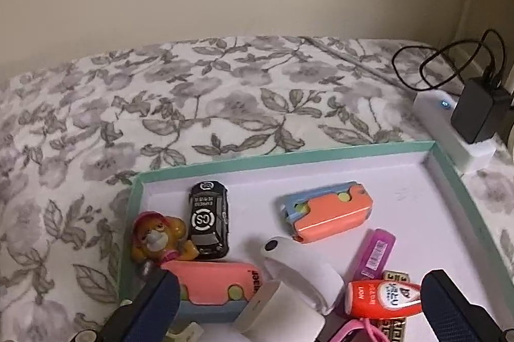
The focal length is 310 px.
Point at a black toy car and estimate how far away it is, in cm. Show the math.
Pixel: (208, 218)
Opposite edges: (188, 220), (228, 220)
Size in pixels = 228 - 188 = 40 px
Real size ≈ 3.1 cm
Distance = focal length · real size / size in pixels = 310 · 3.1 / 40 = 24.0 cm
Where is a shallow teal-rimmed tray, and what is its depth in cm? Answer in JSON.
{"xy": [459, 190], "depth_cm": 26.6}
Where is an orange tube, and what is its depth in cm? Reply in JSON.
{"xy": [383, 298], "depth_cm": 18.7}
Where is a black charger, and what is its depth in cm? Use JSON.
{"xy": [478, 114], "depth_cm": 27.5}
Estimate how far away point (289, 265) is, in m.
0.189
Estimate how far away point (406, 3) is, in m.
0.490
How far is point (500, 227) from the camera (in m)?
0.268
